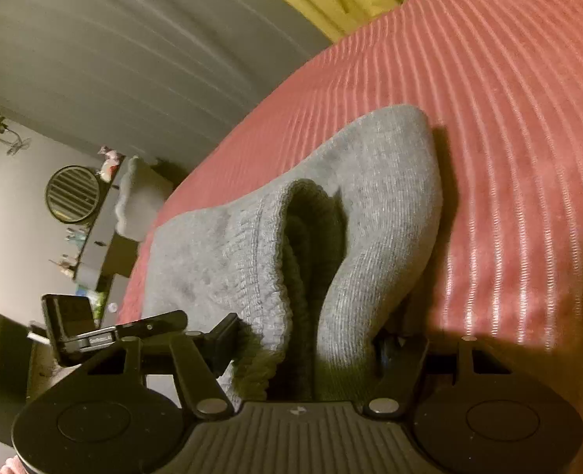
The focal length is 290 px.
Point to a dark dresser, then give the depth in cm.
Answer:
[99,241], 152.9 cm

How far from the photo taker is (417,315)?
142 mm

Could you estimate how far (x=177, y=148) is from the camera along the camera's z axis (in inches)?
61.73

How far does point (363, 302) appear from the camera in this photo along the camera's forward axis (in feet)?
0.36

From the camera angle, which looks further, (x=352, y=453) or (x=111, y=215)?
(x=111, y=215)

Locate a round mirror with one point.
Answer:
(73, 192)

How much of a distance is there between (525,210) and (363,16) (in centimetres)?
103.4

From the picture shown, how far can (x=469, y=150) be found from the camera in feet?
0.51

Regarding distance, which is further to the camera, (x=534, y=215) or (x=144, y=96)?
(x=144, y=96)

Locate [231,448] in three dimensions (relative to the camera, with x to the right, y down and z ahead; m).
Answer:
(-0.012, 0.038, 0.043)

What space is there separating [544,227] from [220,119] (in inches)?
56.63

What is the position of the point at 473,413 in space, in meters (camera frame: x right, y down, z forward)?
(0.039, 0.038, 0.046)

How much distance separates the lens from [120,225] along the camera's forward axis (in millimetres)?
1444

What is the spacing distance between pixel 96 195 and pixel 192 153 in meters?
0.90

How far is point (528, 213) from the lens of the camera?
0.367 ft

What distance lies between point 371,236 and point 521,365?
94 mm

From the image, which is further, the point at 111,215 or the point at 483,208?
the point at 111,215

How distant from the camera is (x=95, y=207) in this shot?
1.78 metres

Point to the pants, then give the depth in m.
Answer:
(392, 190), 0.134 m

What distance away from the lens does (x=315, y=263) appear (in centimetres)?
17.1
